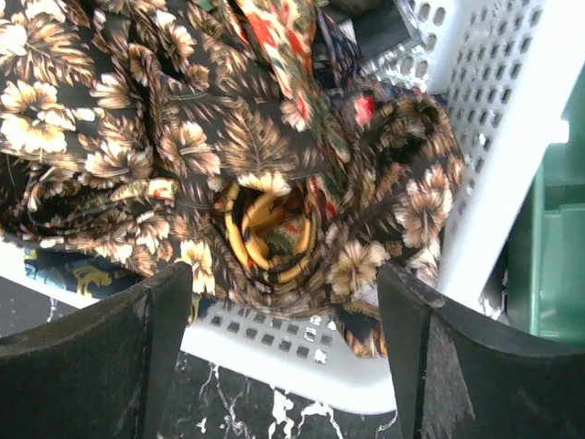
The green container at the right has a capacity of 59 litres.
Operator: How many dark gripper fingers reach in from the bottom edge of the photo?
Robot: Two
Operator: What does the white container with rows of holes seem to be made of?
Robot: It seems to be made of plastic.
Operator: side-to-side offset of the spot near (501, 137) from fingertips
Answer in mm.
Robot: Estimate: 90 mm right.
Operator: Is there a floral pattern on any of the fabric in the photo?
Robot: Yes, there is.
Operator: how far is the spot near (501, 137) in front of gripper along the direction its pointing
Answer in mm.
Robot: I'd say 48 mm.
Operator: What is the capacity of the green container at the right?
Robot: 59 litres
